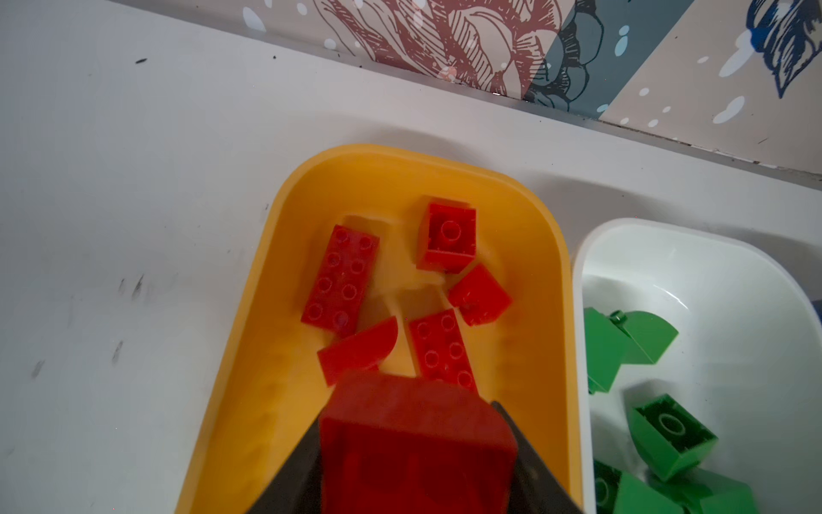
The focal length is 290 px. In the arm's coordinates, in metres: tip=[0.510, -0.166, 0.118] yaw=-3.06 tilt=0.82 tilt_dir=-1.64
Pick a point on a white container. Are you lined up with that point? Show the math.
White container: at (740, 366)
Where the gripper would land if lowered straight down: (381, 389)
Offset right in the image ≈ 0.250 m
Offset up in the image ≈ 0.010 m
Image right, in the arm's axes = (cos(yaw), sin(yaw)) = (cos(-3.06), sin(-3.06)) = (-0.997, -0.082)
Image up, in the arm's axes = (-sin(yaw), cos(yaw)) = (0.082, -0.997)
Move = offset right × image right + offset up × image up = 0.250 × (-0.997, -0.082) + 0.010 × (0.082, -0.997) = (-0.248, -0.030) m
Goal = tip + move = (0.510, -0.166) + (-0.248, -0.030) = (0.262, -0.196) m
Distance to move = √((-0.248)² + (-0.030)²) = 0.250 m
Lined up (within 0.02 m)? 0.250 ≥ 0.02, so no
